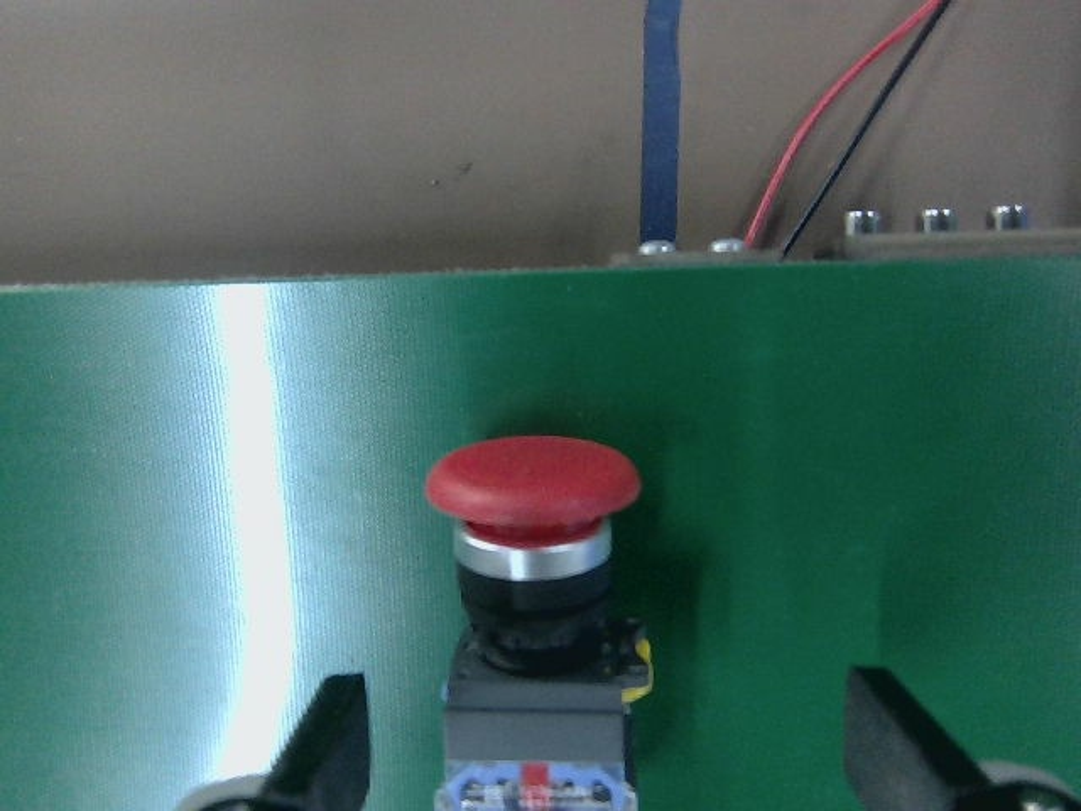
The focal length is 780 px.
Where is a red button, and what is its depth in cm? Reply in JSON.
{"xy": [516, 485], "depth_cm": 14.2}
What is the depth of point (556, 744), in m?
0.143
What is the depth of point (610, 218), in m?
0.224
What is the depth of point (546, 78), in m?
0.219
